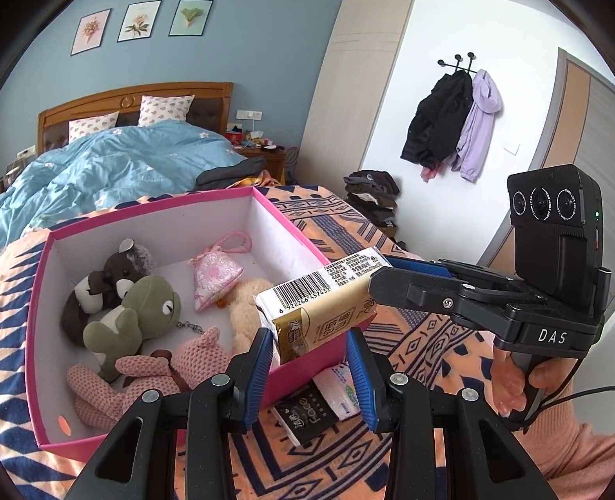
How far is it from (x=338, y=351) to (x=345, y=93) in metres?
2.088

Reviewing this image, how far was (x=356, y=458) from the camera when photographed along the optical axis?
0.165 meters

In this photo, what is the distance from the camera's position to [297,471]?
148 mm

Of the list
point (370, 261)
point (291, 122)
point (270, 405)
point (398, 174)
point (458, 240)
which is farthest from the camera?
point (291, 122)

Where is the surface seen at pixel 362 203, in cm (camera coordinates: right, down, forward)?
(36.3, -31.2, 156.0)

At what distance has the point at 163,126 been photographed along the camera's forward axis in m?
1.228

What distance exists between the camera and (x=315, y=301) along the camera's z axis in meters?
0.123

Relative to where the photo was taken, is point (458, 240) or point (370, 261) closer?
point (370, 261)

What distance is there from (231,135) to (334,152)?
90.7 cm

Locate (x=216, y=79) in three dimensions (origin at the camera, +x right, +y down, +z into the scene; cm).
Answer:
(-73.8, -141.7, 152.9)

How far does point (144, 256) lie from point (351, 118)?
6.331ft

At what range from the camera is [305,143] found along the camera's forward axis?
225.2cm

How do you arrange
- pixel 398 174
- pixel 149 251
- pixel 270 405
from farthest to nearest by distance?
1. pixel 398 174
2. pixel 149 251
3. pixel 270 405

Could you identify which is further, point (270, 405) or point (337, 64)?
point (337, 64)

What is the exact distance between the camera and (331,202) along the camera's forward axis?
0.597 meters

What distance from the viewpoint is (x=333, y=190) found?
2074 mm

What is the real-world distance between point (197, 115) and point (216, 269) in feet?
6.153

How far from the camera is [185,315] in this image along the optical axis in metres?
0.247

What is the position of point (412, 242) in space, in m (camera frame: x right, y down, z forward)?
(0.715, -0.058, 1.543)

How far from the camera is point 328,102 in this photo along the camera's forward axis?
188.4cm

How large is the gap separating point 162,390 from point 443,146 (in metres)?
1.415

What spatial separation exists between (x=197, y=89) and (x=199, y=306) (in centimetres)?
196.8

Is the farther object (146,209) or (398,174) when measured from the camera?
(398,174)
